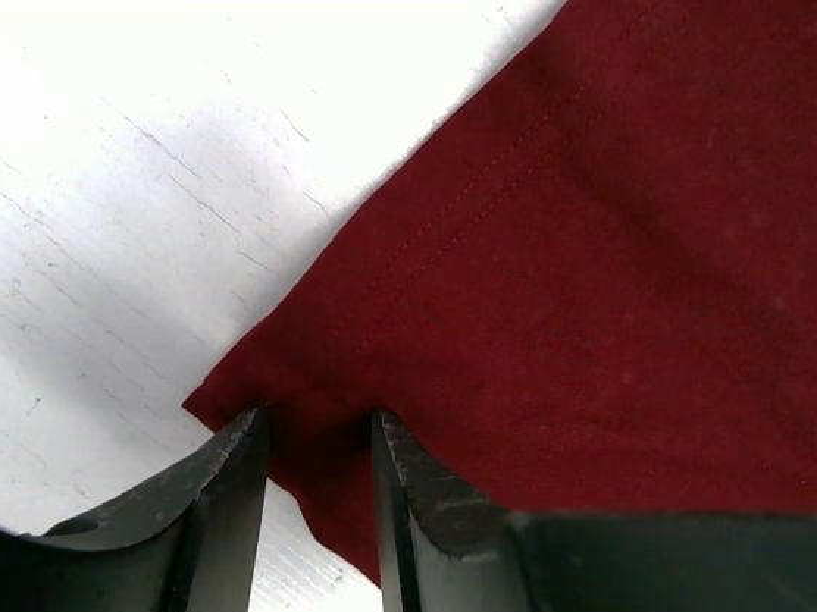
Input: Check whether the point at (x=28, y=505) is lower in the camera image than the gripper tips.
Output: yes
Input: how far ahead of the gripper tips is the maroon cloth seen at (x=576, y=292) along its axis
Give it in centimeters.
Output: 2.0 centimeters
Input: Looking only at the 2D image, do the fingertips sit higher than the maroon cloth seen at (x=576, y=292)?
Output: no
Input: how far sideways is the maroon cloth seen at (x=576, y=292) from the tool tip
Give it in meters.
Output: 0.063 meters right
